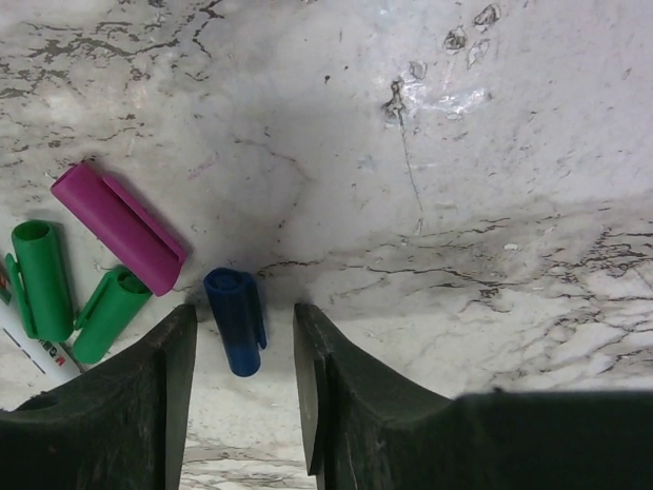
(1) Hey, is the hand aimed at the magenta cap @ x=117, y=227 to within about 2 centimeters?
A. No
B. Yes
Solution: A. No
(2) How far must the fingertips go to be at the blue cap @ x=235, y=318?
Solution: 1.2 centimeters.
